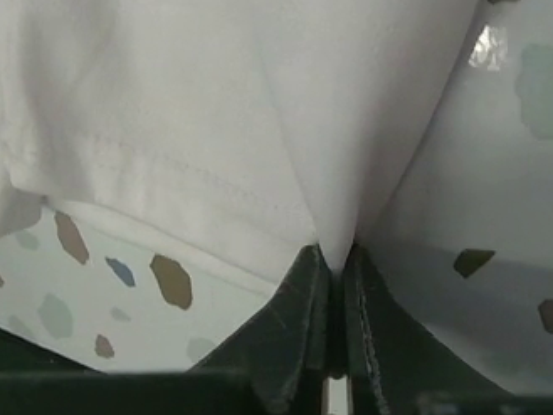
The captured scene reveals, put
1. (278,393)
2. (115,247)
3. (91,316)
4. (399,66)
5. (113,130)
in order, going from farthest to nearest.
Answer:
(91,316) → (115,247) → (113,130) → (399,66) → (278,393)

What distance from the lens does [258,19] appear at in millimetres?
136

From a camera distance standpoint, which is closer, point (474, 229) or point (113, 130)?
point (474, 229)

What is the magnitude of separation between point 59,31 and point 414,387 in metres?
0.131

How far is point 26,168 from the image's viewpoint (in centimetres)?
18.5

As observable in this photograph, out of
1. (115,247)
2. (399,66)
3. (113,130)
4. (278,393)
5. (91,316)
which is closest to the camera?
(278,393)

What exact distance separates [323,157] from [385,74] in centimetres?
2.3

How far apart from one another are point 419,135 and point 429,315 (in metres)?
0.042

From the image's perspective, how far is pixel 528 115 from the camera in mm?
114

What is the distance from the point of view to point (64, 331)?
23.8cm

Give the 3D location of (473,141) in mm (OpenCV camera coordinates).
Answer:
(38, -12, 123)

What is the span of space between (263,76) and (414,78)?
36 mm

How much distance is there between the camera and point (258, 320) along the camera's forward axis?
10.1 centimetres

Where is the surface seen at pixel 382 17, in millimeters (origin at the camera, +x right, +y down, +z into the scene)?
(19, -34, 117)

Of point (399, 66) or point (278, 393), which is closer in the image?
point (278, 393)

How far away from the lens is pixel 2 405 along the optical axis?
0.035 meters

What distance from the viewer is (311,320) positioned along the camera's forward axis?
100 mm

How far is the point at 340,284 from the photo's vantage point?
0.405ft

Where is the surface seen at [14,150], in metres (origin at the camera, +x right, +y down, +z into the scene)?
(-0.070, -0.015, 0.184)

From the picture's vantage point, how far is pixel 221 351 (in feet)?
0.293

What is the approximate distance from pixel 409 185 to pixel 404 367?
61mm

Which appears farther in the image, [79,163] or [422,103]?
[79,163]
